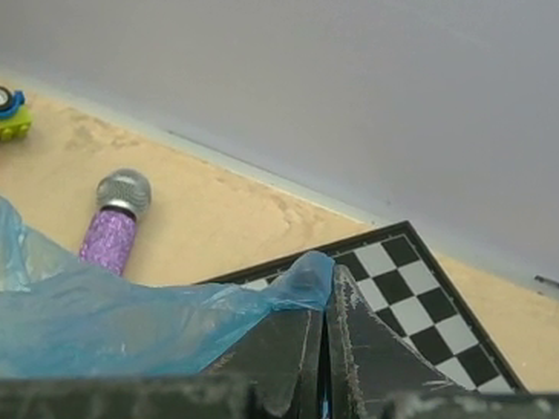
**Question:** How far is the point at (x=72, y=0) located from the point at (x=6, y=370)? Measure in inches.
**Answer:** Approximately 14.4 in

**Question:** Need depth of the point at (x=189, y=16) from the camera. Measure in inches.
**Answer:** Approximately 23.7 in

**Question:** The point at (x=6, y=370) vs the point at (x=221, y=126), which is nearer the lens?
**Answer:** The point at (x=6, y=370)

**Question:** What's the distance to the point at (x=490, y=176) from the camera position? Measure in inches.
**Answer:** Approximately 25.2 in

